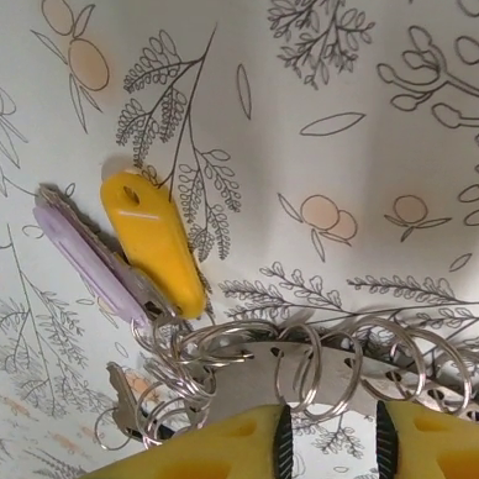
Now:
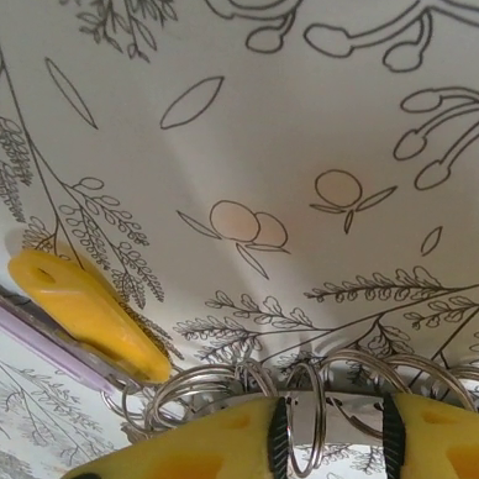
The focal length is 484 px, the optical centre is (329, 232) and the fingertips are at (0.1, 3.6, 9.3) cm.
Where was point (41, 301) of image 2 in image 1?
[115, 222]
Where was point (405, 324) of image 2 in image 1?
[415, 321]
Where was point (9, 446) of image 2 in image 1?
out of view
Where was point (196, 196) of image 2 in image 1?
[300, 187]
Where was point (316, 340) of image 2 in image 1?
[338, 319]
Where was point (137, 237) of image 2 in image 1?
[233, 204]
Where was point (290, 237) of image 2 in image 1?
[357, 234]
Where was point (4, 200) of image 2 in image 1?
[134, 147]
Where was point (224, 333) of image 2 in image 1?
[261, 298]
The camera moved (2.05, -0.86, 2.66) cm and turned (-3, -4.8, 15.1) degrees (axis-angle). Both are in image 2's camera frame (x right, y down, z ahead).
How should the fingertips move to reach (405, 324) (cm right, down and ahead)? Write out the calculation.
Match in image 1: (415, 321)
Lens distortion: small
Corrected for the turn = (415, 321) rotated by (3, 4.8, -15.1) degrees = (474, 266)
Disparity in x = 474 - 405 = 69 px
Pixels from centre = 474 - 329 = 145 px
Depth = (focal length · move right - pixels from centre · move ahead) / disparity = (484 · 2.05 - 145 · 2.66) / 69 = (992.2 - 385.7) / 69 = 606.5 / 69 = 8.8 cm
Right of the camera = (x - centre x) · depth / focal length = (405 - 329) · 8.8 / 484 = 1.4 cm
Down from the camera = (y - centre y) · depth / focal length = (324 - 232) · 8.8 / 484 = 1.7 cm
Offset = (right, down, depth) - fingertips = (1.4, 1.7, 8.8) - (0.1, 3.6, 9.3) = (1.3, -1.9, -0.5) cm
Is that point where the fingertips would close? no
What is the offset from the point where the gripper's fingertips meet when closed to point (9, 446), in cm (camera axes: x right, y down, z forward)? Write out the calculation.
Match in image 1: out of view, so can't triangulate
Depth ≈ 25.4 cm
Right of the camera ≈ -17.1 cm
Down from the camera ≈ 11.4 cm
Offset = (right, down, depth) - fingertips = (-17.1, 11.4, 25.4) - (0.1, 3.6, 9.3) = (-17.2, 7.8, 16.1) cm
Is that point where the fingertips would close? no
